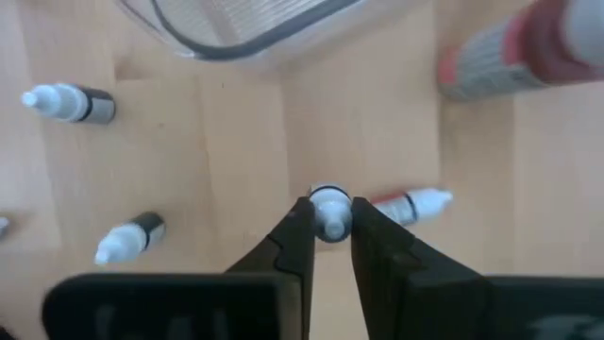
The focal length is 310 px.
From the camera, point (225, 233) is more distant than the white cap seen at (329, 204) by 0.083 m.
In camera coordinates, point (2, 175) has a depth of 0.171 m.
Of the pair point (569, 36) and point (357, 23), the one farther out is point (357, 23).
The estimated depth of point (488, 135) from the camera is 0.187 m.
Point (569, 36) and point (225, 233) sit about 0.181 m from each other.
The distance from the camera to point (549, 155) comes out to 0.191 m.
From where the picture was taken, point (41, 142) is about 0.171 m away.
